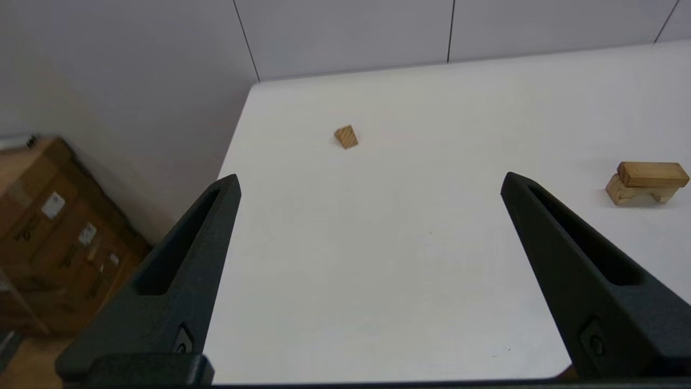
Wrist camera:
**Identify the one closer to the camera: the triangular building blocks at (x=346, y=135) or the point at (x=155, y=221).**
The triangular building blocks at (x=346, y=135).

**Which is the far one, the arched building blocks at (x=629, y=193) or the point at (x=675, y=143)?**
The point at (x=675, y=143).

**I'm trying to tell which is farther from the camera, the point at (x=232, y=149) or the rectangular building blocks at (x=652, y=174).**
The point at (x=232, y=149).

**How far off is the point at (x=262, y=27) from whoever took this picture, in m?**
0.655 m.

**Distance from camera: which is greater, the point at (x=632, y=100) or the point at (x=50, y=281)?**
The point at (x=50, y=281).

